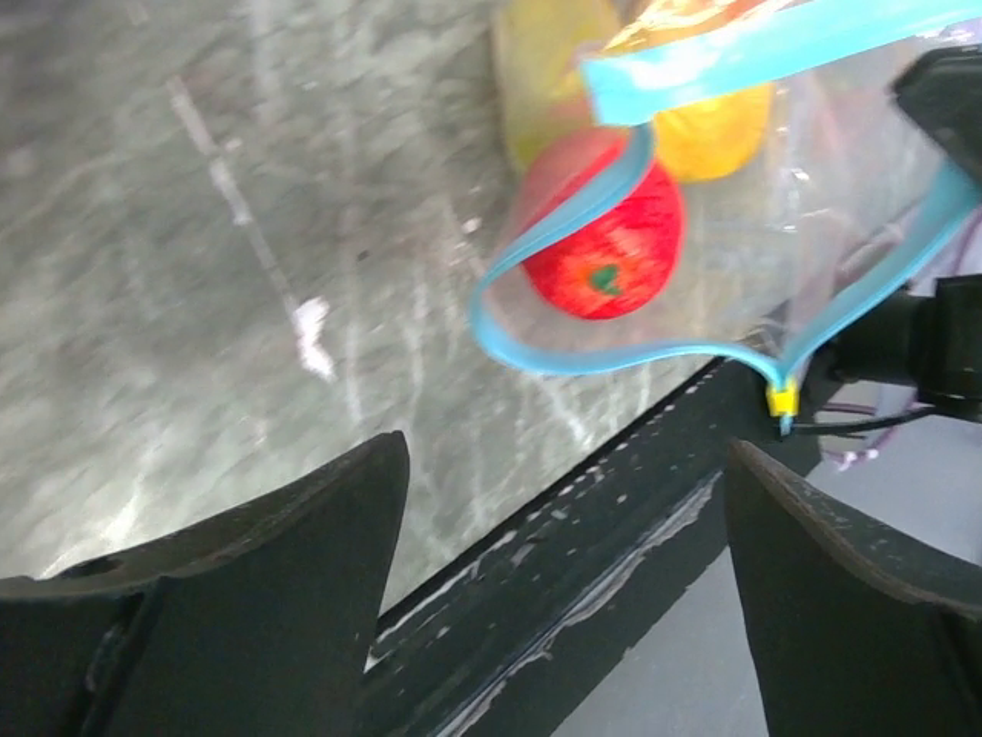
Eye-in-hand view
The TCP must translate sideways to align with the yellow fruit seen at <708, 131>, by 2.3 in to the right.
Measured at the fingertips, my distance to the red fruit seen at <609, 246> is 3.9 in.
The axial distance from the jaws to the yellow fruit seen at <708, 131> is 7.7 in.
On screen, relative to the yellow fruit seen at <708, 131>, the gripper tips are lower.
